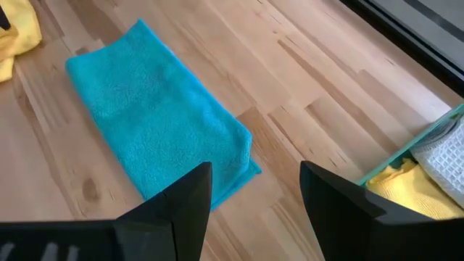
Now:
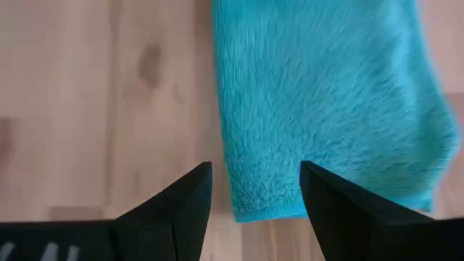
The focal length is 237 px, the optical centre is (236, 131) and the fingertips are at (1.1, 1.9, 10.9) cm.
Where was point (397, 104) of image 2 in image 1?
[217, 134]
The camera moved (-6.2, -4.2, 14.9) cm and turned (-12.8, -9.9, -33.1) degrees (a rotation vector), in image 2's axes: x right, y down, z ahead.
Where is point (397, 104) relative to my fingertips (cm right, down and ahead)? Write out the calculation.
Same point in image 1: (217, 134)
Lens distortion: small
With the camera's turn undone = (217, 134) rotated by (12.8, 9.9, 33.1) degrees = (273, 84)
Shift in x = 273 - 397 = -124 px
Pixels from centre = 273 - 236 = 37 px
Depth = (focal length * move right - pixels from centre * move ahead) / shift = (237 * (-6.2) - 37 * 14.9) / (-124) = (-1469.4 - 551.3) / (-124) = -2020.7 / (-124) = 16.3 cm
Right of the camera ≈ 11.3 cm
Down from the camera ≈ -1.9 cm
Offset = (right, down, depth) - fingertips = (11.3, -1.9, 16.3) - (1.1, 1.9, 10.9) = (10.2, -3.8, 5.4) cm
If I closed now, would that point be between the fingertips? no
